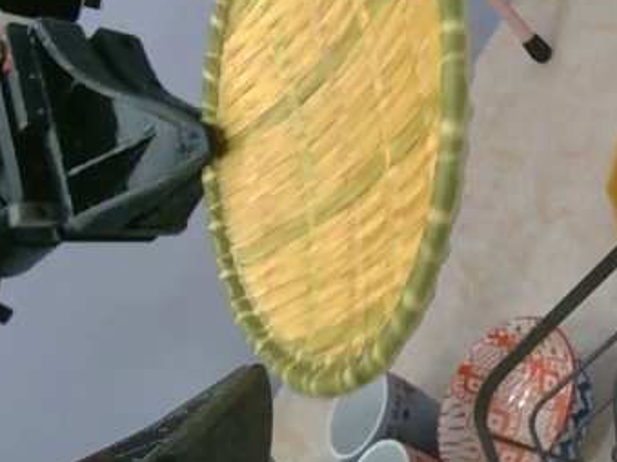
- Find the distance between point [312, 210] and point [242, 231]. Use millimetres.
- roughly 54 millimetres
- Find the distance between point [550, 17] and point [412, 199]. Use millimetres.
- roughly 634 millimetres
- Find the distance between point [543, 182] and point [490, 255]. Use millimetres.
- roughly 76 millimetres
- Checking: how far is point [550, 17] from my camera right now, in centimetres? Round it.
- roughly 77 centimetres
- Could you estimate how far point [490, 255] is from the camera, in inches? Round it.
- roughly 26 inches
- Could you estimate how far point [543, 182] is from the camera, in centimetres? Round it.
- roughly 64 centimetres
